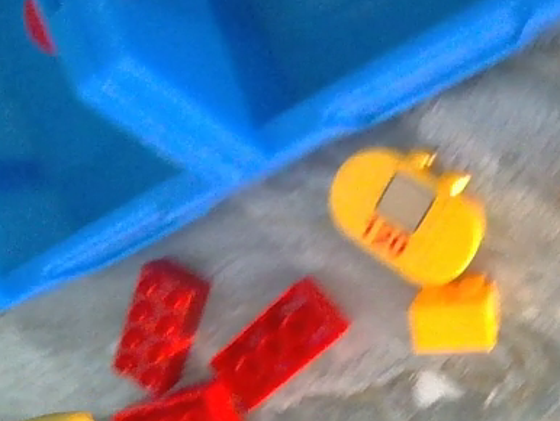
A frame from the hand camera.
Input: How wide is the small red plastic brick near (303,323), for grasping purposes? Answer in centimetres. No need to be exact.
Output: It's about 3 cm across.
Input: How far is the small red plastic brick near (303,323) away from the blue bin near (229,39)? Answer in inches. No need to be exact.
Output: 5 in
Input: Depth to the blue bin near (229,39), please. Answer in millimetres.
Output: The camera is 226 mm from the blue bin near (229,39).
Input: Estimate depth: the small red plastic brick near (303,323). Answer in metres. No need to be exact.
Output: That's 0.26 m.
